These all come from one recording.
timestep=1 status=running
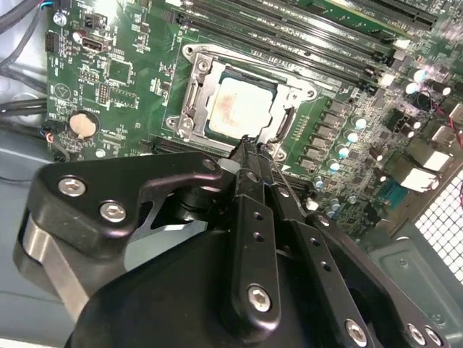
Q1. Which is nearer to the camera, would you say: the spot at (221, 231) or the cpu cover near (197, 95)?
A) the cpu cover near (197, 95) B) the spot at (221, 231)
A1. B

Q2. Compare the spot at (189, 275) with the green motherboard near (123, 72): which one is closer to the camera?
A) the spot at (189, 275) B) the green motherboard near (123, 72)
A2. A

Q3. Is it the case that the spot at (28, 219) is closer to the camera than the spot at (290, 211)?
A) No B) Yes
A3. B

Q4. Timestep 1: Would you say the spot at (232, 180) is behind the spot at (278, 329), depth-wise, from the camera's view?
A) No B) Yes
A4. B

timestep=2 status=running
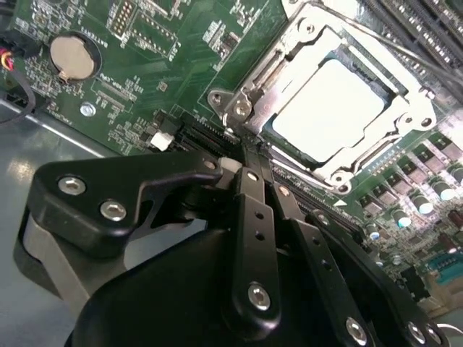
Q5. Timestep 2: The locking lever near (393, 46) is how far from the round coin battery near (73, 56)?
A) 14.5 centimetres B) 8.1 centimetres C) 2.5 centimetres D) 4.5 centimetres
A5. A

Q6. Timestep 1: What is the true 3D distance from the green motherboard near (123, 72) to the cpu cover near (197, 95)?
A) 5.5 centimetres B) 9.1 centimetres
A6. A

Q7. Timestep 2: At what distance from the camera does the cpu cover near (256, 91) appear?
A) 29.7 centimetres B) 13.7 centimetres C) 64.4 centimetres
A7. B

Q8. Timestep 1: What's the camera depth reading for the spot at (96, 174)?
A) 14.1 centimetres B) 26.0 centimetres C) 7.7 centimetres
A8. C

